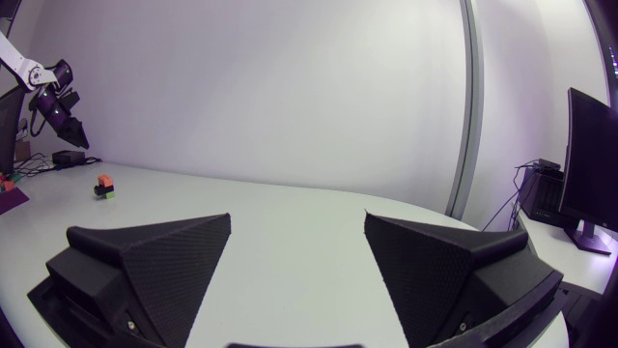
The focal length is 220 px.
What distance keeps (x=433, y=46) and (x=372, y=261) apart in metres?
0.85

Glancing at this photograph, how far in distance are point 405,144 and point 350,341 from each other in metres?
0.74

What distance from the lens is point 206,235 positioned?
8.2 cm

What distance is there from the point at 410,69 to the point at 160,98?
0.99 meters

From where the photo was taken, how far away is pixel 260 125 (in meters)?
0.76

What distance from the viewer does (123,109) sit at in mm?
731

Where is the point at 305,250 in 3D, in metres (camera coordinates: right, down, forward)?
(0.009, 0.169, 0.401)

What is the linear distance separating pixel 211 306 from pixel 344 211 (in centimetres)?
44.9

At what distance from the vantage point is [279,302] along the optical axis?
0.26 meters

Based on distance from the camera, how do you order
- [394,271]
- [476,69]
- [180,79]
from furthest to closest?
[180,79] > [476,69] > [394,271]

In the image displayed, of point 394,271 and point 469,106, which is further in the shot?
point 469,106

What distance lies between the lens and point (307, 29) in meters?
0.69

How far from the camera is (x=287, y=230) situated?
0.47 m

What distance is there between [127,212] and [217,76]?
0.55 metres

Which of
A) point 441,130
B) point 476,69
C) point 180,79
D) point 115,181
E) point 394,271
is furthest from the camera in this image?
point 441,130

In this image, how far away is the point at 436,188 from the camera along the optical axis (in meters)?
0.82

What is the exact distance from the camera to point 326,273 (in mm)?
338

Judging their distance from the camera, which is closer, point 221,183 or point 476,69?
point 476,69

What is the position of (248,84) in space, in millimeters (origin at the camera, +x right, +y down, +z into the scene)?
(-185, -277, 731)

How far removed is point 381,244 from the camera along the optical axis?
91mm

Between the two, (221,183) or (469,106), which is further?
(221,183)

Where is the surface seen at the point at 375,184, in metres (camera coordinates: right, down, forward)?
(0.286, 0.082, 0.814)

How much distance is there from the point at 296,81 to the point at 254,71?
15.7 cm
